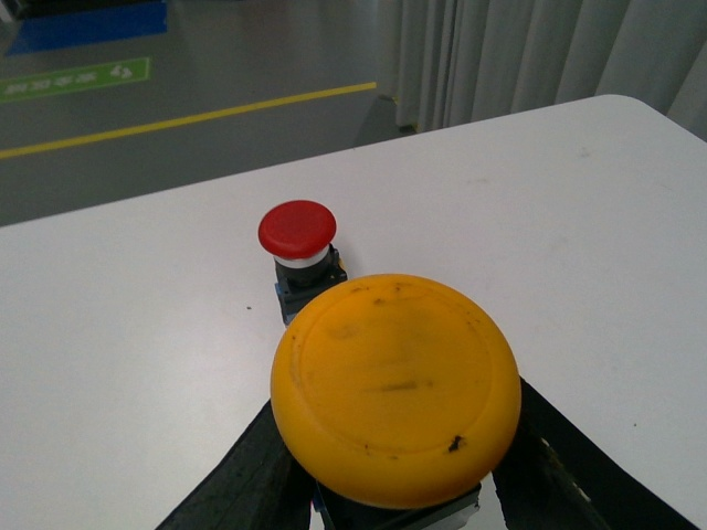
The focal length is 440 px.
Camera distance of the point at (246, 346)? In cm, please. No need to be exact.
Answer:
About 25cm
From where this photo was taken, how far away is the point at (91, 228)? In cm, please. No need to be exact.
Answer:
About 33cm
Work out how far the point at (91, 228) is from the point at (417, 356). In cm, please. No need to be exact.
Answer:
About 33cm
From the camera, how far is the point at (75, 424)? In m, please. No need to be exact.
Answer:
About 0.23m
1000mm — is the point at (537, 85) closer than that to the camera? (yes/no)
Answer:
Yes
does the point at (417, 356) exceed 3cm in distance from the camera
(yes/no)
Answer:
Yes
